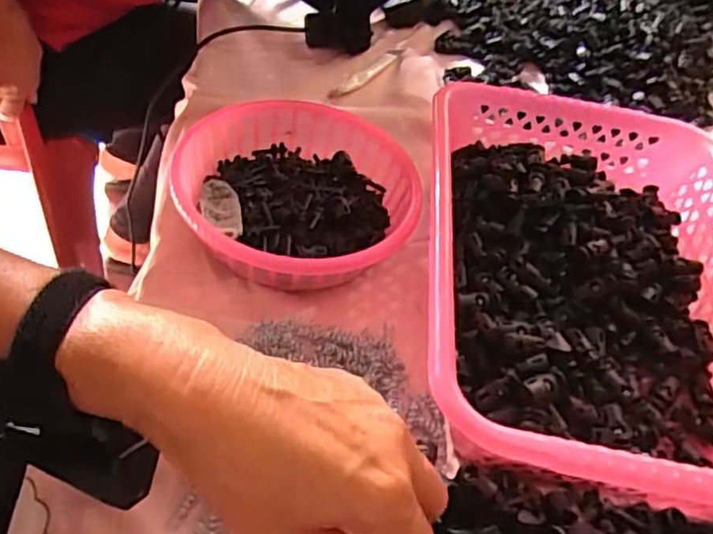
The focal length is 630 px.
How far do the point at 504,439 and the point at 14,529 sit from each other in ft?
0.788

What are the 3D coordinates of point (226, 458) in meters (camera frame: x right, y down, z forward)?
(-0.048, 0.069, 0.236)

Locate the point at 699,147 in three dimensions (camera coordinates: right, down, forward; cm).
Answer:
(25.7, -9.3, 50.0)

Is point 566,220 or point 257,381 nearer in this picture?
point 257,381

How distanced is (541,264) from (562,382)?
90 mm

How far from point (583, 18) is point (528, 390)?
51.0 cm

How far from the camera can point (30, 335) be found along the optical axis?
9.67 inches

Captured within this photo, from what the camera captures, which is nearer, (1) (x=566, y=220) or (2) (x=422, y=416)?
(2) (x=422, y=416)

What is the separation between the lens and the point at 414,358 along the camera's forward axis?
41.0 cm

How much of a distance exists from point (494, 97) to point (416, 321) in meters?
0.196

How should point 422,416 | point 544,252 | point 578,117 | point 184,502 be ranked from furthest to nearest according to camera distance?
point 578,117, point 544,252, point 422,416, point 184,502

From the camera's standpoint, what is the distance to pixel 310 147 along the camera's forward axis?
50.2cm

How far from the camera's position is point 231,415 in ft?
0.784

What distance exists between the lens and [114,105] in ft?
2.928

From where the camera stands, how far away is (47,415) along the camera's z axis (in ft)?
0.885

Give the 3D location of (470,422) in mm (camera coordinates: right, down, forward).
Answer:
(50, 69, 304)

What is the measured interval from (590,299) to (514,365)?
0.089 meters

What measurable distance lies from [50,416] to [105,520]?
7.3 cm

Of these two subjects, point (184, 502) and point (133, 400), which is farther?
point (184, 502)

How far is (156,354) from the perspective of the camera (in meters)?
0.245

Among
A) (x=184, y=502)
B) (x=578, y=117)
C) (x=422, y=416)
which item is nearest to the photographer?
(x=184, y=502)

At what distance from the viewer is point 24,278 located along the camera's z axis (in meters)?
0.264

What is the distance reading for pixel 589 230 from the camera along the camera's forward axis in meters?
0.457
